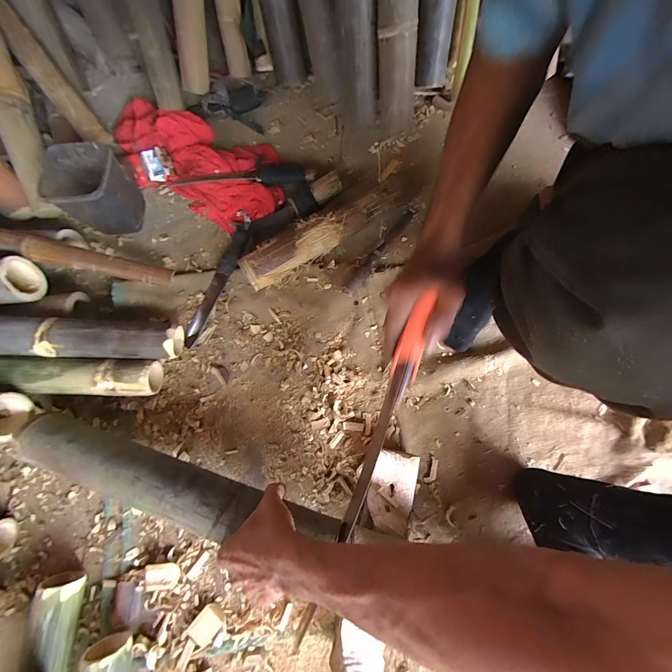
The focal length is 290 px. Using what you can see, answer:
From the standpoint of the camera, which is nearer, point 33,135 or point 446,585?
point 446,585

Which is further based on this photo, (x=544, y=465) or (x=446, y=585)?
(x=544, y=465)

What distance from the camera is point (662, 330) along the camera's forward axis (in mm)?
128

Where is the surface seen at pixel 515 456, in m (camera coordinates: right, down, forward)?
(0.309, 0.208, 0.499)

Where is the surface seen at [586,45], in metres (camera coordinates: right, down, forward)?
(0.190, -0.221, 0.221)

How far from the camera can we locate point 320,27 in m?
0.58

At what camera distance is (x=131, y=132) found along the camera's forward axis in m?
0.61

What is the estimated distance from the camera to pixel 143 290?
545 mm

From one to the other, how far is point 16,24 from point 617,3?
2.964 ft

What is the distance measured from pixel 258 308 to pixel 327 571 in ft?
1.39

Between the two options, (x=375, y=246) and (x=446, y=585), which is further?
(x=375, y=246)

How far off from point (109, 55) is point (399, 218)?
2.412 ft

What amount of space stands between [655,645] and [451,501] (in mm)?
370

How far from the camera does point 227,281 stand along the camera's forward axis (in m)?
0.57

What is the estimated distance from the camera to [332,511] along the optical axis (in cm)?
47.7

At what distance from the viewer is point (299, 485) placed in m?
0.49

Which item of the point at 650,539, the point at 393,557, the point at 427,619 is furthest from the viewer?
the point at 650,539

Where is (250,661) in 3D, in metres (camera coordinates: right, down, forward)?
(-0.126, 0.481, 0.429)

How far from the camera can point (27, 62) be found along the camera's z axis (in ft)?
1.77

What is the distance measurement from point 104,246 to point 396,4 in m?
0.69

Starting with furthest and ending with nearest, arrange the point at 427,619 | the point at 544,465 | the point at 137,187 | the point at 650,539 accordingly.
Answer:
the point at 137,187, the point at 544,465, the point at 650,539, the point at 427,619

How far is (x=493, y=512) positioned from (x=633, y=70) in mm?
551

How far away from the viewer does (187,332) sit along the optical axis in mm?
540
